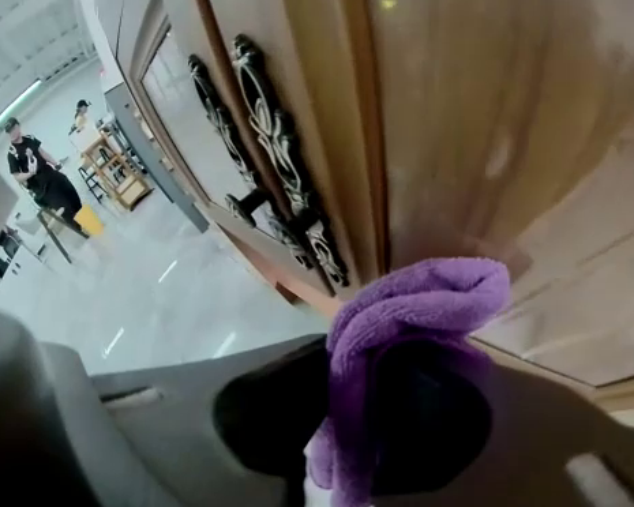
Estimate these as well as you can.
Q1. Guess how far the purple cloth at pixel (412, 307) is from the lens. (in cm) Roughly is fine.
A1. Roughly 7 cm.

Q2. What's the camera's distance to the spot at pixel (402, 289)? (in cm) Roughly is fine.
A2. Roughly 8 cm from the viewpoint.

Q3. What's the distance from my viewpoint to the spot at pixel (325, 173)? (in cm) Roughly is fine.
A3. 8 cm, roughly.

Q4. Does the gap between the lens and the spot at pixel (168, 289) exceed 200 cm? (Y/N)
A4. N

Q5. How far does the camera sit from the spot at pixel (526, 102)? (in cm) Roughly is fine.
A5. Close to 2 cm.

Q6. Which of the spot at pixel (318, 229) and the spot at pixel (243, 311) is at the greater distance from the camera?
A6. The spot at pixel (243, 311) is more distant.

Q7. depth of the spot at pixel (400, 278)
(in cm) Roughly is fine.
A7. Looks like 9 cm.

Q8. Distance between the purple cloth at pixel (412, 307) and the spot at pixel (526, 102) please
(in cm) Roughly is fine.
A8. Approximately 7 cm.

